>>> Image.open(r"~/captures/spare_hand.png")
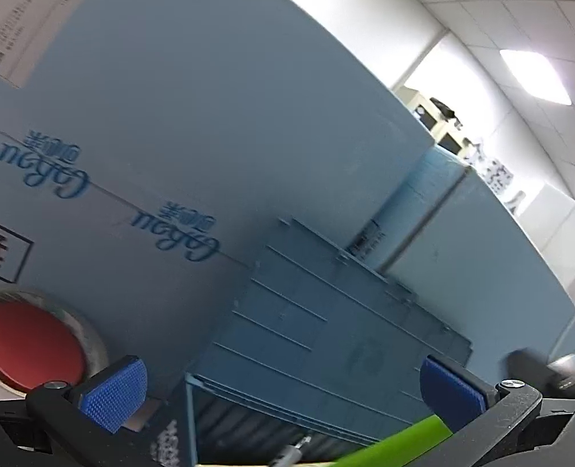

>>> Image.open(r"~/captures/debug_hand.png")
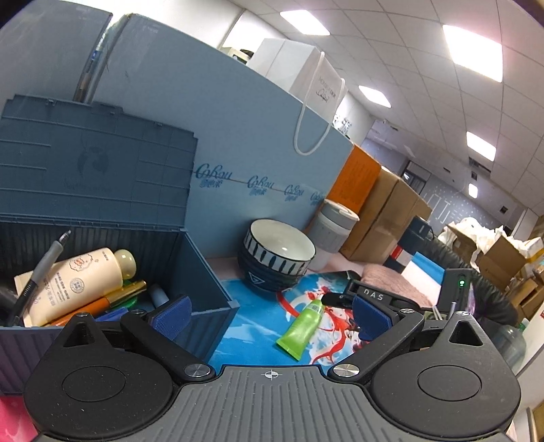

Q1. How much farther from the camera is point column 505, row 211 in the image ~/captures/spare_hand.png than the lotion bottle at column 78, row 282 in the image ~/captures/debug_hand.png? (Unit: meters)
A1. 0.122

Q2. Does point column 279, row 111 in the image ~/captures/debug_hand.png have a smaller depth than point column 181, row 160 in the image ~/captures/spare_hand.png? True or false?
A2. False.

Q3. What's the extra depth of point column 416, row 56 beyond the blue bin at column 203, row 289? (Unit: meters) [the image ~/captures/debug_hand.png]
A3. 1.826

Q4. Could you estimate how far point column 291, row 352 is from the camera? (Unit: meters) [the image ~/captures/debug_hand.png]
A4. 0.294

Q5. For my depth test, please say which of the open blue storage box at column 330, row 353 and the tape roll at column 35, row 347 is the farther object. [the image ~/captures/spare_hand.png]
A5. open blue storage box

